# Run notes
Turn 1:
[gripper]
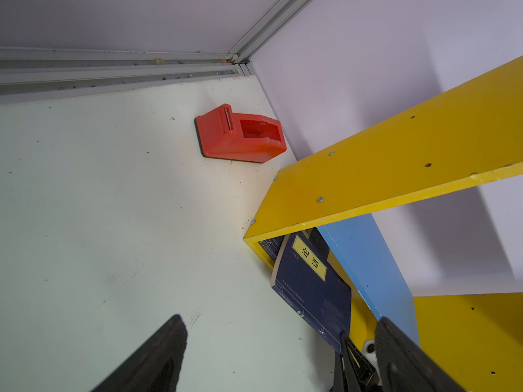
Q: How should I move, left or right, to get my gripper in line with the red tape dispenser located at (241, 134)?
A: Left.
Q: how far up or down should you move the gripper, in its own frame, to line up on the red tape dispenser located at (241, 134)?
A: 17mm up.
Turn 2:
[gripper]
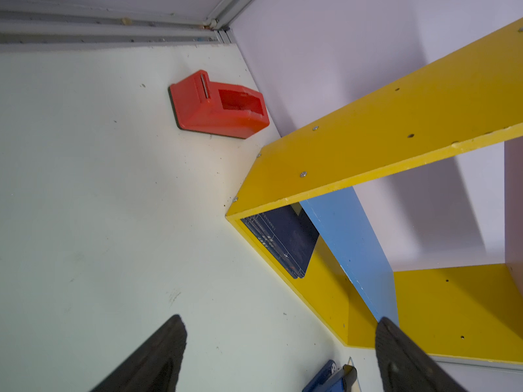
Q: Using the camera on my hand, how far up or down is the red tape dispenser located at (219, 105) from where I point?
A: 59mm up.
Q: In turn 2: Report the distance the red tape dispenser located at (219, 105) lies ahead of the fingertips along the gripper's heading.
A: 284mm.
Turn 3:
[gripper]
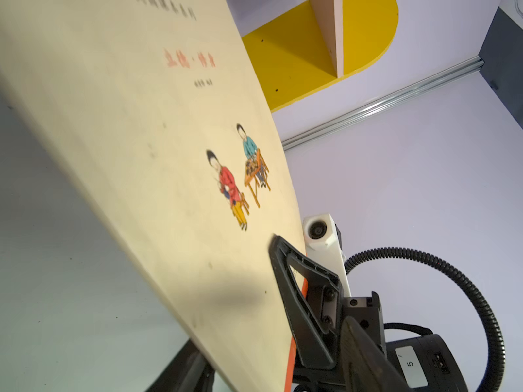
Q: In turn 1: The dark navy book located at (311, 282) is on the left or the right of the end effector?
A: Right.
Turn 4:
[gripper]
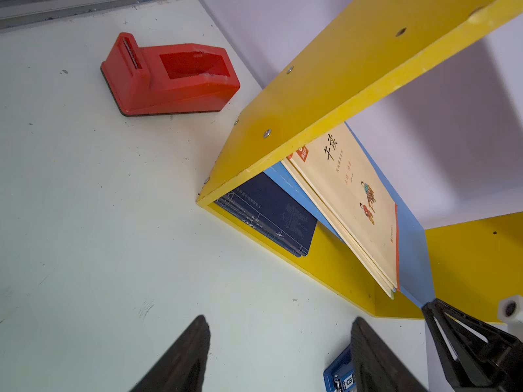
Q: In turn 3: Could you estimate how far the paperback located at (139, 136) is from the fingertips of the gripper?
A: 85mm.
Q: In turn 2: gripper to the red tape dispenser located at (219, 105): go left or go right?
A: Left.
